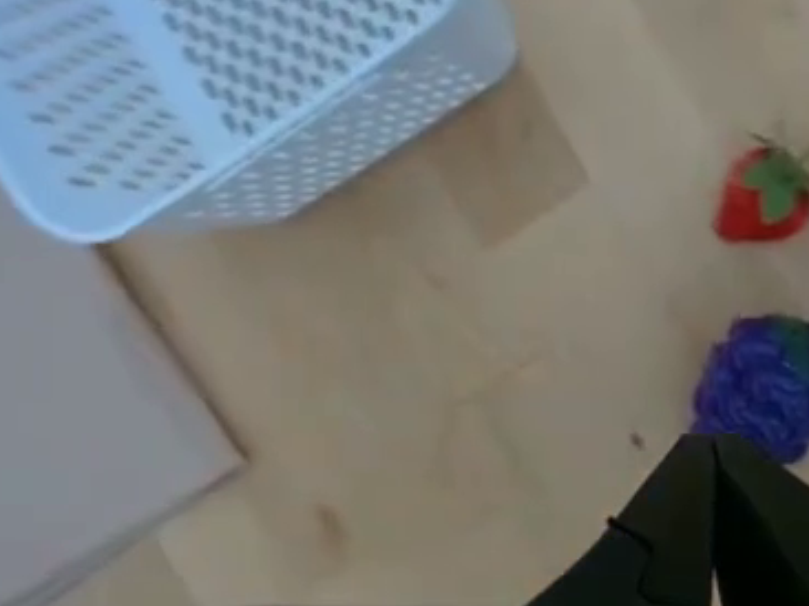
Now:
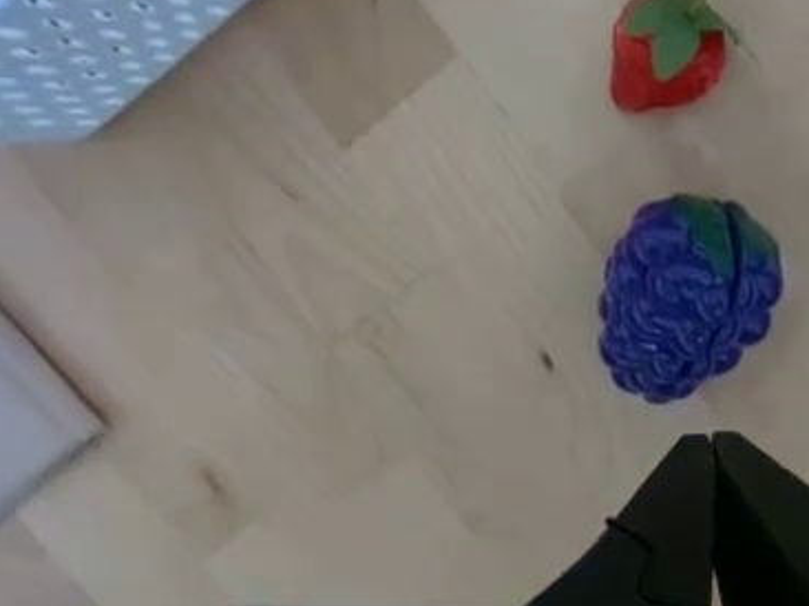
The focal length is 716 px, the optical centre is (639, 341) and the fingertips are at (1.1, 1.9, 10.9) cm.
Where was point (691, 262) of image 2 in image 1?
[780, 371]
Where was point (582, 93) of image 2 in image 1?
[690, 223]
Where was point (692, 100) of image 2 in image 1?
[783, 238]
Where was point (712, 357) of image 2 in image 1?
[789, 449]
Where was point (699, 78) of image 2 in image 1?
[791, 223]
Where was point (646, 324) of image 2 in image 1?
[738, 418]
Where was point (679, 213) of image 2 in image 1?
[772, 330]
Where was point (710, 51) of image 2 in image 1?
[801, 204]
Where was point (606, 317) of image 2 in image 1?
[700, 409]
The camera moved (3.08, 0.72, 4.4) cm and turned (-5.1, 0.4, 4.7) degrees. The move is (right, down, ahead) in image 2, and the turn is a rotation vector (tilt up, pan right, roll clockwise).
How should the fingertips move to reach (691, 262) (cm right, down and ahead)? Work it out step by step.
Match in image 1: (780, 371)
Lens distortion: small
With the camera's turn undone = (780, 371) rotated by (5.1, -0.4, -4.7) degrees = (774, 296)
Shift in x = 774 - 691 = 83 px
Pixels from centre = 774 - 639 = 135 px
Depth = (focal length * move right - pixels from centre * move ahead) / shift = (716 * 3.08 - 135 * 4.4) / 83 = (2205.28 - 594) / 83 = 1611.28 / 83 = 19.4 cm
Right of the camera = (x - centre x) * depth / focal length = (691 - 639) * 19.4 / 716 = 1.4 cm
Down from the camera = (y - centre y) * depth / focal length = (262 - 341) * 19.4 / 716 = -2.1 cm
Offset = (right, down, depth) - fingertips = (1.4, -2.1, 19.4) - (1.1, 1.9, 10.9) = (0.3, -4.0, 8.5) cm
Would the fingertips close on that exact spot? no
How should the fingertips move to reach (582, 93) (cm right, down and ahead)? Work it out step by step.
Match in image 1: (690, 223)
Lens distortion: small
With the camera's turn undone = (690, 223) rotated by (5.1, -0.4, -4.7) degrees = (673, 153)
Shift in x = 673 - 582 = 91 px
Pixels from centre = 673 - 639 = 34 px
Depth = (focal length * move right - pixels from centre * move ahead) / shift = (716 * 3.08 - 34 * 4.4) / 91 = (2205.28 - 149.6) / 91 = 2055.68 / 91 = 22.6 cm
Right of the camera = (x - centre x) * depth / focal length = (582 - 639) * 22.6 / 716 = -1.8 cm
Down from the camera = (y - centre y) * depth / focal length = (93 - 341) * 22.6 / 716 = -7.8 cm
Offset = (right, down, depth) - fingertips = (-1.8, -7.8, 22.6) - (1.1, 1.9, 10.9) = (-2.9, -9.7, 11.7) cm
Would the fingertips close on that exact spot? no
